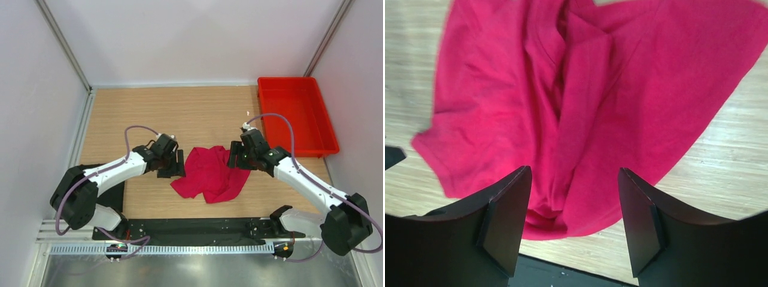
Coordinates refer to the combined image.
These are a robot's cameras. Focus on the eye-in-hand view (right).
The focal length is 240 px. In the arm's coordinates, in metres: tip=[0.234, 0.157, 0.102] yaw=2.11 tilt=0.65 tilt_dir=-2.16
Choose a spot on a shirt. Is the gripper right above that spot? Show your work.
Shirt: pixel (583, 101)
Where the gripper would land: (595, 145)
Error right in the picture ≈ -0.010 m
Error up in the picture ≈ 0.038 m
Picture right, in the arm's axes = (cos(yaw), sin(yaw)) = (cos(2.11), sin(2.11)) = (-0.513, 0.858)
Picture up, in the arm's axes = (-sin(yaw), cos(yaw)) = (-0.858, -0.513)
Move = error right × picture right + error up × picture up = -0.010 × (-0.513, 0.858) + 0.038 × (-0.858, -0.513) = (-0.027, -0.028) m
Goal = tip + move = (0.234, 0.157) + (-0.027, -0.028) = (0.207, 0.129) m
Length of the move = √((-0.027)² + (-0.028)²) = 0.039 m
Lined up (within 0.02 m)? 0.039 ≥ 0.02, so no
